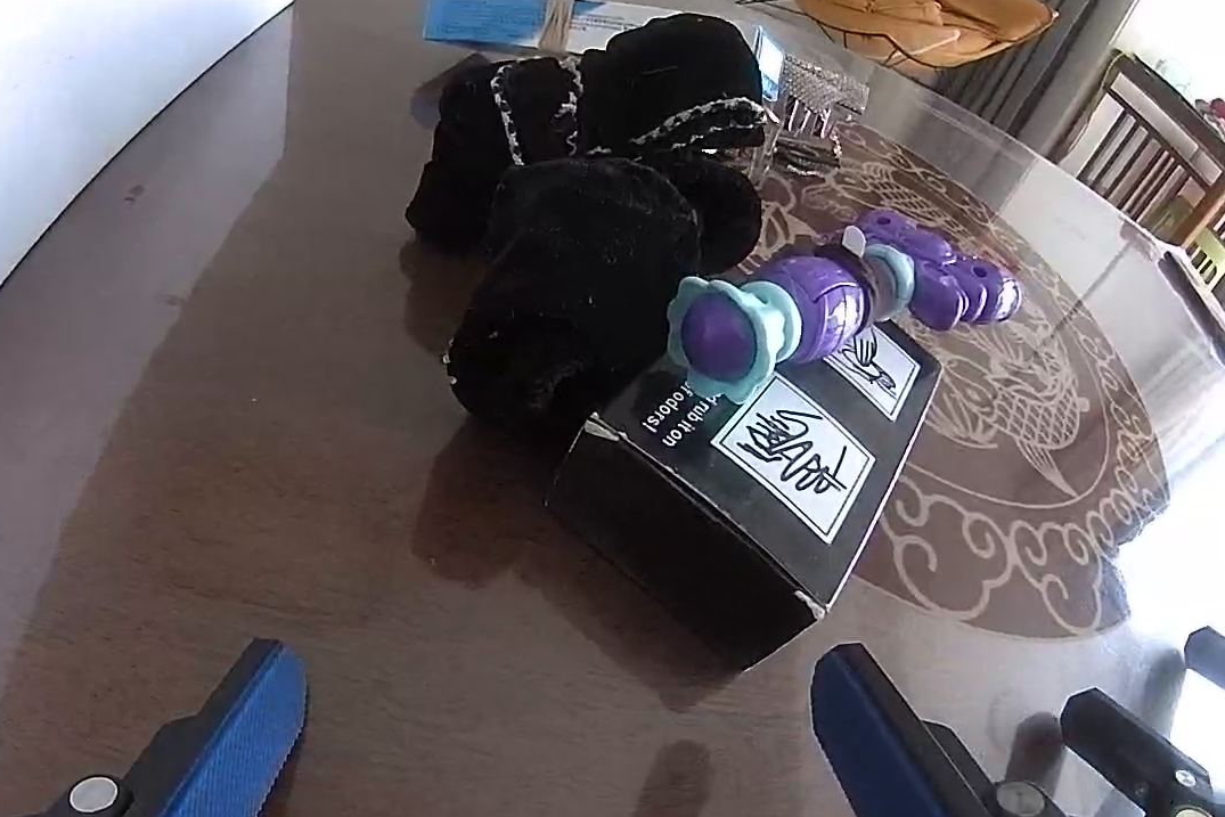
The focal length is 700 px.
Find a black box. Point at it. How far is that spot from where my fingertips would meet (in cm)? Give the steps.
Where the fingertips would meet: pixel (550, 643), depth ~ 13.1 cm
Black box: pixel (742, 515), depth ~ 11.1 cm
Ahead = object depth - fingertip depth = 11.1 - 13.1 = -2.0 cm
Right of the fingertips ~ 3.1 cm
Down from the fingertips ~ -2.6 cm
Straight-line distance = sqrt(ahead**2 + right**2 + down**2) = sqrt((-2.0)**2 + 3.1**2 + (-2.6)**2) = 4.5 cm
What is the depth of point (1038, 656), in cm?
15.4
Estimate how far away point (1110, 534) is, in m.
0.195
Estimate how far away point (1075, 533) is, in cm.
18.8
